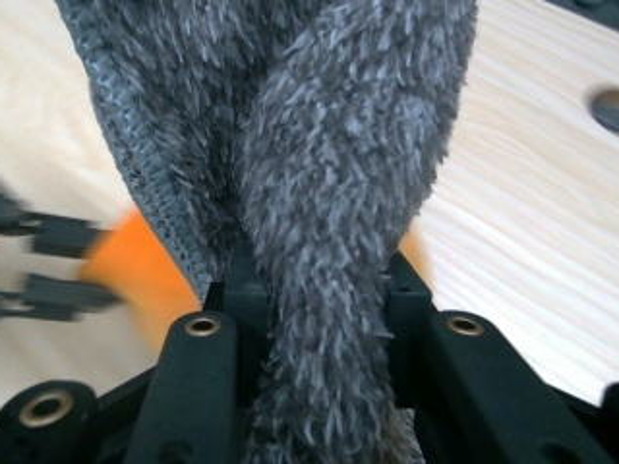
The spot at pixel (264,134) appears at a camera distance of 8 centimetres.
The spot at pixel (134,151) has a depth from the camera of 8 centimetres.
The depth at the spot at pixel (457,298) is 25 centimetres.
